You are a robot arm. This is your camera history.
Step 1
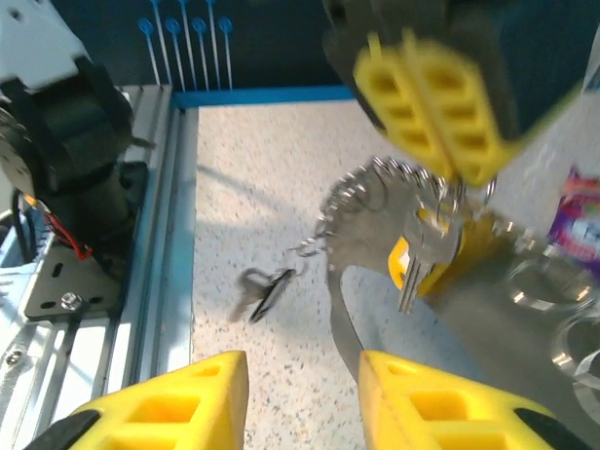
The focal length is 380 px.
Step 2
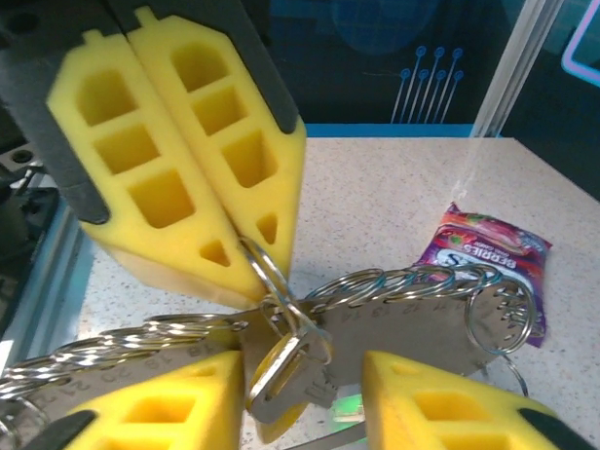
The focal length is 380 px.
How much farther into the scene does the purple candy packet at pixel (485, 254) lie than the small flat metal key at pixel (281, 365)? about 32.4 centimeters
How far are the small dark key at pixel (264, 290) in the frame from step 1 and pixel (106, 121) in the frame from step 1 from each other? about 17.4 centimeters
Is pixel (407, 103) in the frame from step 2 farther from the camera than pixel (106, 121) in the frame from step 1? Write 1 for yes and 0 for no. 1
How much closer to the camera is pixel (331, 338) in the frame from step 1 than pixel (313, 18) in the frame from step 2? 30.5 centimeters
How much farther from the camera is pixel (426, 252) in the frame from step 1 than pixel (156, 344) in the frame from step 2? 5.8 centimeters
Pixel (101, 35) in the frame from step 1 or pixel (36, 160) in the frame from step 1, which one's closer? pixel (36, 160) in the frame from step 1
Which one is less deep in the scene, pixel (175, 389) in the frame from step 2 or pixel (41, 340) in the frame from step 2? pixel (175, 389) in the frame from step 2
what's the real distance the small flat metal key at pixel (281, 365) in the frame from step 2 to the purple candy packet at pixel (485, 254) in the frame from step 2 about 38.3 centimeters
